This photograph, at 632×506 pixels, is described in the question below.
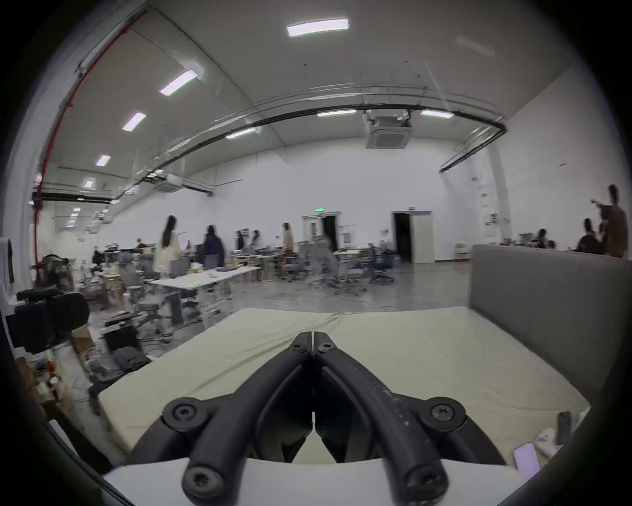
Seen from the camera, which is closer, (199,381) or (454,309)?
(199,381)

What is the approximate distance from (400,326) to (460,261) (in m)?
6.417

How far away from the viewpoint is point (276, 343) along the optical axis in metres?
0.994

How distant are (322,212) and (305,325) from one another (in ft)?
19.863

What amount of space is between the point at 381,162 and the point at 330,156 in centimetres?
198.7

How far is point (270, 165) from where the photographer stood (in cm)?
713.6

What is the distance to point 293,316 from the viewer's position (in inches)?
55.59

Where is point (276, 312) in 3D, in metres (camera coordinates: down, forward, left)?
(0.500, 1.515, 0.335)

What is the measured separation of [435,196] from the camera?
5694mm

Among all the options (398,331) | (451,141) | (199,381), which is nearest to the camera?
(199,381)

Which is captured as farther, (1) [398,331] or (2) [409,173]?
(2) [409,173]

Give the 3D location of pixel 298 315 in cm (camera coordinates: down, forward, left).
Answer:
(49.1, 142.0, 14.0)

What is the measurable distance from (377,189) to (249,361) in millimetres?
7046

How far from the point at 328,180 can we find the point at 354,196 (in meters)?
1.178

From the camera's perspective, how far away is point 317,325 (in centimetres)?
121.6

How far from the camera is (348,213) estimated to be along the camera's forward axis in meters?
7.038

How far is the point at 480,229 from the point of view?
4993mm

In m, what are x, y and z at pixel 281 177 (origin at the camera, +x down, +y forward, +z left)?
(-3.097, 7.135, 1.419)

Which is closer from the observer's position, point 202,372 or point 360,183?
point 202,372

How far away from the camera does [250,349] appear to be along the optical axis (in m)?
0.921

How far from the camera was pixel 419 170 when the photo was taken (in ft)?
19.129

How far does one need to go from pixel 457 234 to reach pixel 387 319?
20.807 ft

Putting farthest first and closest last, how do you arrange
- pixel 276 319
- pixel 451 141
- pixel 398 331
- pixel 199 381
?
pixel 451 141, pixel 276 319, pixel 398 331, pixel 199 381
